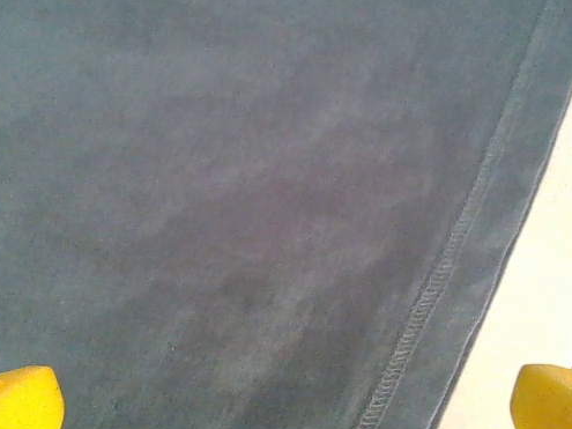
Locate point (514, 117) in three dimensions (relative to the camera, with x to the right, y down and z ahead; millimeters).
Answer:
(87, -37, 173)

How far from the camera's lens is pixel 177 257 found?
15.2 centimetres

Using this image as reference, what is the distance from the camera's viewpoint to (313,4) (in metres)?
0.174

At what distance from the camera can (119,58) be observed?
0.163m

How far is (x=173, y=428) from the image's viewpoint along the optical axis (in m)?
0.142

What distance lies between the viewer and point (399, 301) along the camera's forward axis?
15.6 cm

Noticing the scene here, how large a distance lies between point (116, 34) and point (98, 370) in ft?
0.386

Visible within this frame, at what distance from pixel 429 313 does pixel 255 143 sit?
84 mm

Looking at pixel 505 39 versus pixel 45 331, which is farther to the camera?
pixel 505 39

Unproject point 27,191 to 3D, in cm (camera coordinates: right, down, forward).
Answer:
(-8.7, -0.8, 15.1)

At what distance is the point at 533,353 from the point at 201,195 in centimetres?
12.8

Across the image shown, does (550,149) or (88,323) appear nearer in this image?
(88,323)

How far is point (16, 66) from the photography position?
0.159 meters

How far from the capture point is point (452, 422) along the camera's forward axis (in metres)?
0.151

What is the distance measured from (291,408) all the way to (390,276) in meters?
0.055

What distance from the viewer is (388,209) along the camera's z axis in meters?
0.162

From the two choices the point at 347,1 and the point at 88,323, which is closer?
the point at 88,323

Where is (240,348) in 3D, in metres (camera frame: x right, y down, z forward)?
(-0.015, 0.044, 0.148)

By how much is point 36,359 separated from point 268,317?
0.075 metres

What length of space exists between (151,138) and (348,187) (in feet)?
0.234

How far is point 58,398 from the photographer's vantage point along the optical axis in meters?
0.093
